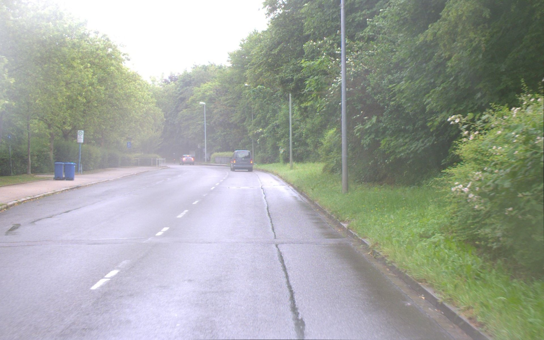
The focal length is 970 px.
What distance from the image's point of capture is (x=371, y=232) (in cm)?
1696

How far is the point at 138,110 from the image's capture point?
78.8 metres

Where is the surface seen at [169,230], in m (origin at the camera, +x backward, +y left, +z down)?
(-18.73, 1.94, 1.22)

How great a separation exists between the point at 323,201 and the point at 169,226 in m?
9.75

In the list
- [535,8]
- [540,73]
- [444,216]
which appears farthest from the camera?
[535,8]

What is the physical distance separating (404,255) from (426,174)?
1568 cm

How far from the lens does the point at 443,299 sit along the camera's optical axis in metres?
9.53

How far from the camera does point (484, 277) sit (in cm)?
960

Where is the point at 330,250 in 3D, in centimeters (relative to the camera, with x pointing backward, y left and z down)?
(-1505, -93, 129)

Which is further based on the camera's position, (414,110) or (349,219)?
(414,110)

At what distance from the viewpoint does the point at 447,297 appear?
9.75 meters

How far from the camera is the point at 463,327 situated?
861 centimetres

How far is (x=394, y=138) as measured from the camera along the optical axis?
28.0 meters

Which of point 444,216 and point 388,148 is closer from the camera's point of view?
point 444,216

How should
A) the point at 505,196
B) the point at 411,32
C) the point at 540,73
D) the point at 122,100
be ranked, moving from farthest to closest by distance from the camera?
1. the point at 122,100
2. the point at 411,32
3. the point at 540,73
4. the point at 505,196

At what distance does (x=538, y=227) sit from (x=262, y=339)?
299 centimetres

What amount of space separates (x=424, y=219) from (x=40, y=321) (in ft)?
30.2

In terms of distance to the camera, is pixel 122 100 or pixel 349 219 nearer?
pixel 349 219

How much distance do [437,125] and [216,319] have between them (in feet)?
47.2

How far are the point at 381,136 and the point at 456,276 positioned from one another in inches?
709

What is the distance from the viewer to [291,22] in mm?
38037

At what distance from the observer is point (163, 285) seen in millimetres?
10989

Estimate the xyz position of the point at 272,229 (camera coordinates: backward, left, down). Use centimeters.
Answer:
(-1923, -6, 124)
